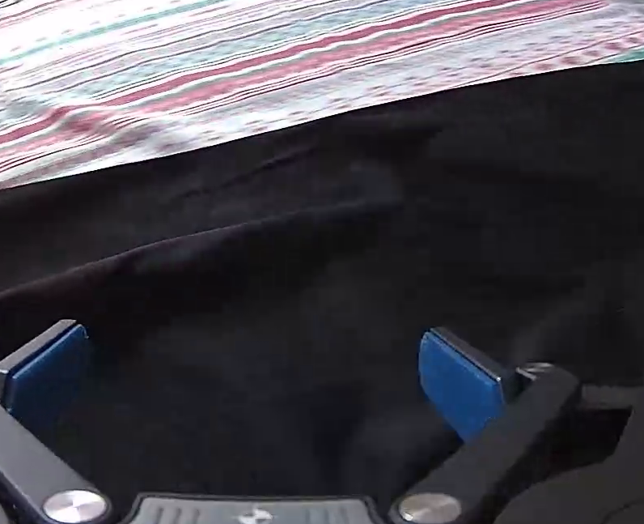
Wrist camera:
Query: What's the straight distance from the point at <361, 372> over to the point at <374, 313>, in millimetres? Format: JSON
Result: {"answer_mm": 29}
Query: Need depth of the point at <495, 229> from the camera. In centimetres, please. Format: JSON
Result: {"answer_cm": 27.2}
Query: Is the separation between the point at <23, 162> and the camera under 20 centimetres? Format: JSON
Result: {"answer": false}
